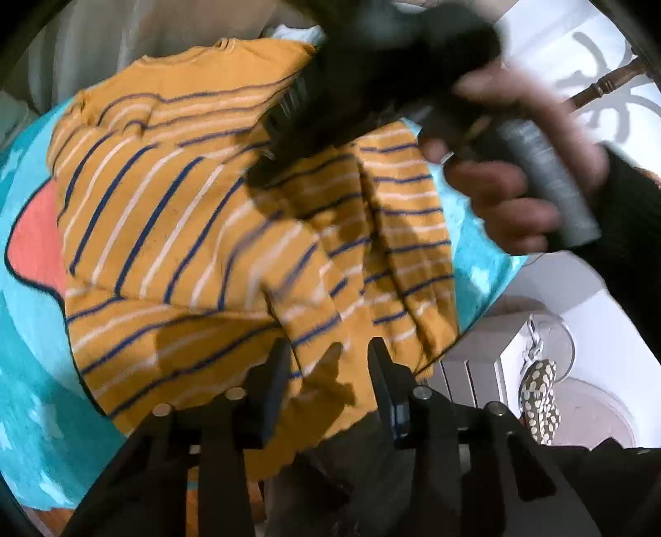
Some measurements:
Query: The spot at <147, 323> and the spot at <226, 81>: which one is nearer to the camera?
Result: The spot at <147, 323>
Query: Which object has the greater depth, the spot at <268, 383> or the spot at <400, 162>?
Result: The spot at <400, 162>
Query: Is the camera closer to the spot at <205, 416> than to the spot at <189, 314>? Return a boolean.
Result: True
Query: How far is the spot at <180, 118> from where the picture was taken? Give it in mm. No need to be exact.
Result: Around 210 mm
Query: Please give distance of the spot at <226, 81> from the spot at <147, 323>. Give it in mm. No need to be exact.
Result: Around 297 mm
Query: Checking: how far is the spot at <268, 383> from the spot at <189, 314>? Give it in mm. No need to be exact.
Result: Around 135 mm
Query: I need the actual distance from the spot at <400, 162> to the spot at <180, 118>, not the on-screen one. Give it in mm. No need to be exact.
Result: Around 288 mm
